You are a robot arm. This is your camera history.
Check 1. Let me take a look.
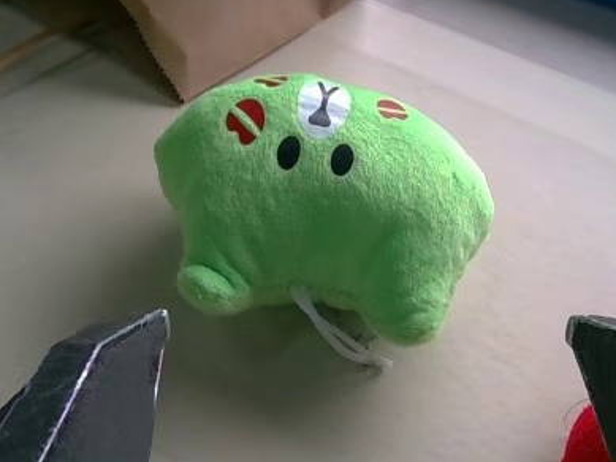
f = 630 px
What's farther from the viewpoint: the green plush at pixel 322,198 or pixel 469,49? Pixel 469,49.
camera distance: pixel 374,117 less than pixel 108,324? No.
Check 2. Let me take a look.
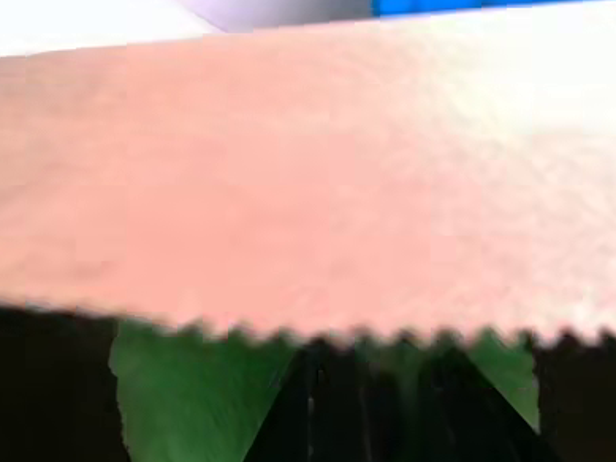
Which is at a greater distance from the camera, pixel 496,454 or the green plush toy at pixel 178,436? The green plush toy at pixel 178,436.
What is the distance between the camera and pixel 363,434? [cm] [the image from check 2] 6.8 cm.
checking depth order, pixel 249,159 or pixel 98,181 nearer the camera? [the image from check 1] Pixel 249,159.
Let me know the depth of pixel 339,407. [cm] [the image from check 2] 7.3 cm.
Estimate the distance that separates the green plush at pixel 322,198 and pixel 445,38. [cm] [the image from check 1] 18.0 cm.
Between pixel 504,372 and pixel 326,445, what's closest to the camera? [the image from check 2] Pixel 326,445.
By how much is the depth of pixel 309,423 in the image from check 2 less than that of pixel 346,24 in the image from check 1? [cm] 24.2 cm.
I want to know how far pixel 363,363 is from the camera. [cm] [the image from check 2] 8.1 cm.
